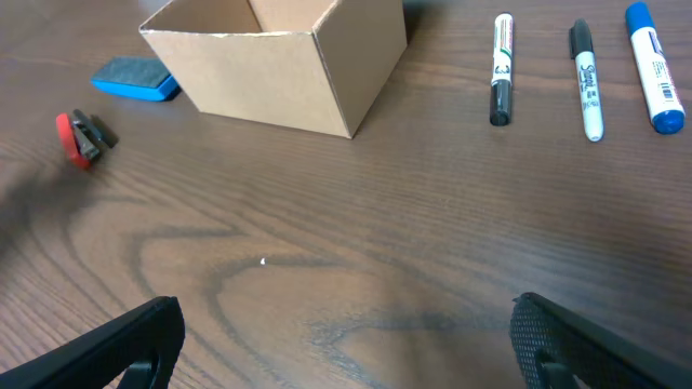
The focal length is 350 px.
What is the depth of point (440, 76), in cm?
31.6
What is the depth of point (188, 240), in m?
0.28
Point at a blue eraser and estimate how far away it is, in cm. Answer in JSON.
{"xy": [135, 77], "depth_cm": 42.4}
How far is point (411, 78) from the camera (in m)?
0.33
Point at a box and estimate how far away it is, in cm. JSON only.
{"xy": [282, 63], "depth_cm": 24.6}
